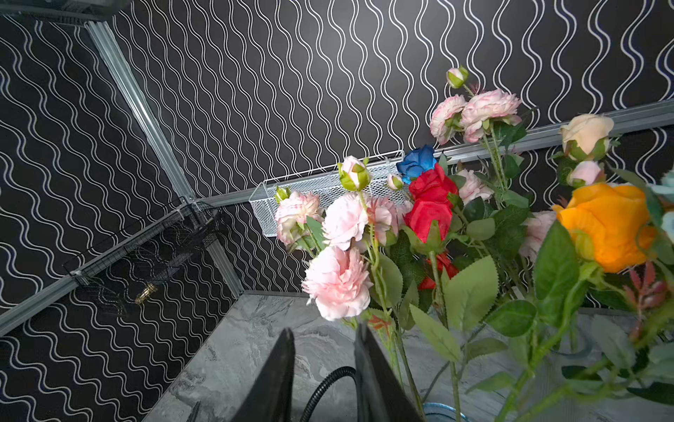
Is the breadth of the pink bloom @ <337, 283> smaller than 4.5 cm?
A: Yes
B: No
B
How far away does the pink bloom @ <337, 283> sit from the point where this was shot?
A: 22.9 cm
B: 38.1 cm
A
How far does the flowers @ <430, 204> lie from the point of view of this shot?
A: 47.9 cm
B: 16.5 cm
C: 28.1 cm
C
